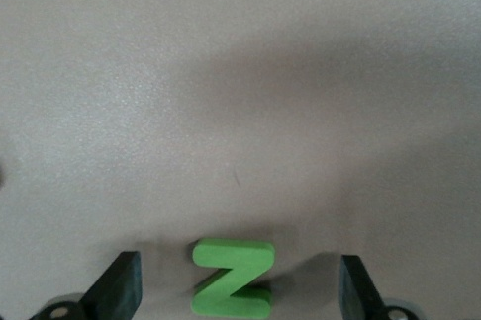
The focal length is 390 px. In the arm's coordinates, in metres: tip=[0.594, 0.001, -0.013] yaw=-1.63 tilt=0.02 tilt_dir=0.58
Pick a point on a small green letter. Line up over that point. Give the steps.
Small green letter: pixel (225, 295)
Where the gripper would land: (240, 276)
Error right in the image ≈ -0.005 m
Error up in the image ≈ -0.001 m
Image right, in the arm's axes = (cos(yaw), sin(yaw)) = (cos(-1.63), sin(-1.63)) = (-0.059, -0.998)
Image up, in the arm's axes = (-sin(yaw), cos(yaw)) = (0.998, -0.059)
Move = error right × image right + error up × image up = -0.005 × (-0.059, -0.998) + (-0.001) × (0.998, -0.059) = (-0.001, 0.005) m
New position = tip + move = (0.594, 0.001) + (-0.001, 0.005) = (0.593, 0.006) m
Distance to move = √((-0.001)² + 0.005²) = 0.005 m
Already lined up (within 0.02 m)? 0.005 < 0.02, so yes
